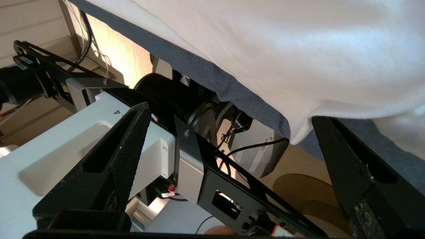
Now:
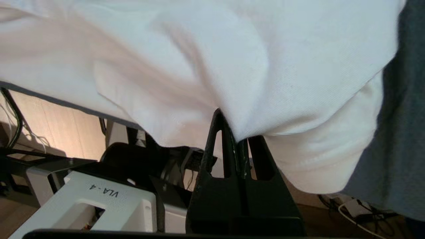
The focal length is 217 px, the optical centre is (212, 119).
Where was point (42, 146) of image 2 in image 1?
[105, 64]
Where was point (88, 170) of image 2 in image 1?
[118, 94]
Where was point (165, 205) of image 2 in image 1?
[181, 152]
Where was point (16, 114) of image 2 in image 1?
[87, 29]
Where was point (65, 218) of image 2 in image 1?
[86, 136]
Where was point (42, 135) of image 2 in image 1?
[106, 54]
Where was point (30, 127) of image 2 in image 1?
[97, 44]
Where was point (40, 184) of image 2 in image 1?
[76, 96]
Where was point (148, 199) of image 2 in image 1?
[166, 141]
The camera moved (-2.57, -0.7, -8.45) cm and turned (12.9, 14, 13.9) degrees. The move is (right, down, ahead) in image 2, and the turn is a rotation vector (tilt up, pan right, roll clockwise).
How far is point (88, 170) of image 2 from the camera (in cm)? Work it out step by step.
Match in image 1: (118, 94)
Lens distortion: small
Without the rotation = (118, 94) rotated by (-12.9, -14, -13.9) degrees = (47, 177)
Shift in x = 47 - 88 = -41 px
Pixels from centre = 47 - 212 = -165 px
Depth = (focal length · move right - pixels from centre · move ahead) / shift = (217 · (-2.57) - (-165) · (-8.45)) / (-41) = (-557.69 - 1394.25) / (-41) = -1951.94 / (-41) = 47.6 cm
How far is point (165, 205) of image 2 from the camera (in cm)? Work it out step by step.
Match in image 1: (181, 152)
Lens distortion: small
Without the rotation = (181, 152) rotated by (-12.9, -14, -13.9) degrees = (137, 223)
Shift in x = 137 - 165 = -28 px
Pixels from centre = 137 - 212 = -75 px
Depth = (focal length · move right - pixels from centre · move ahead) / shift = (217 · (-2.57) - (-75) · (-8.45)) / (-28) = (-557.69 - 633.75) / (-28) = -1191.44 / (-28) = 42.6 cm
